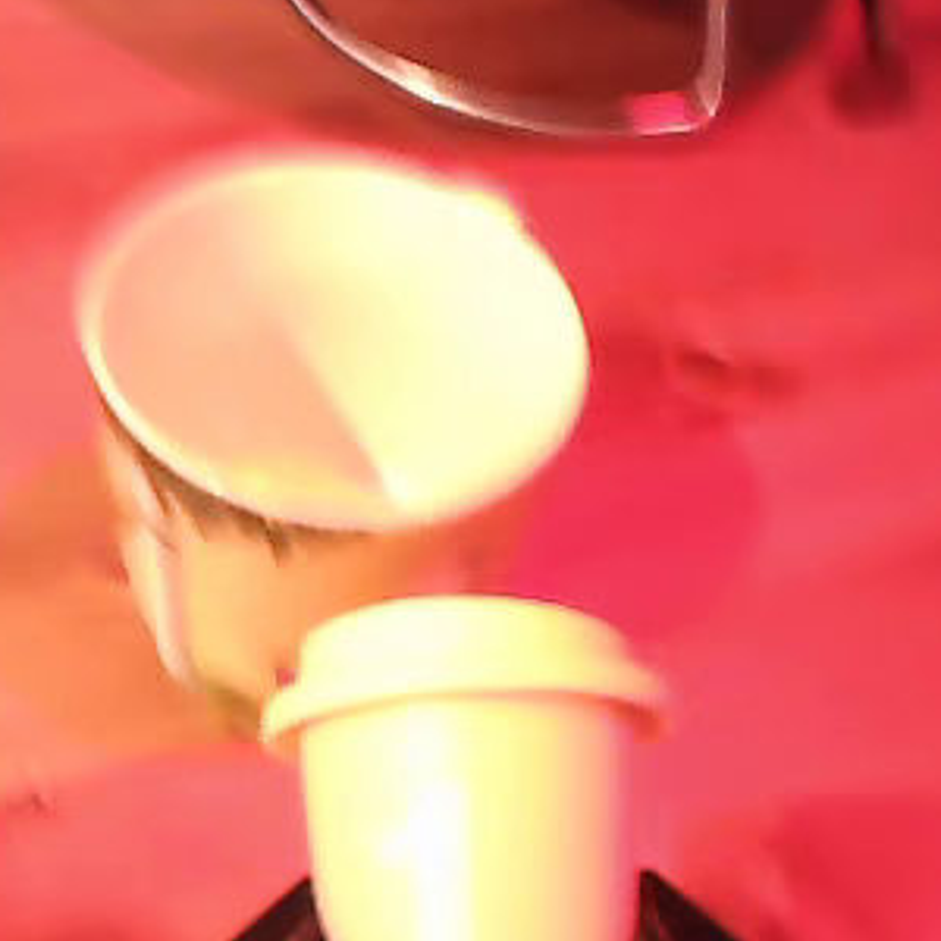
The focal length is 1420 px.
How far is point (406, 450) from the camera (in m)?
0.28
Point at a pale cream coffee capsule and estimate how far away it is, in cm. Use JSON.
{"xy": [465, 845], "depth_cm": 11.2}
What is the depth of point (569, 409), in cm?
22.4
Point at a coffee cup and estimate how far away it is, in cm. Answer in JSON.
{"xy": [330, 374], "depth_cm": 28.3}
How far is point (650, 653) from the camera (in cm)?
29.9
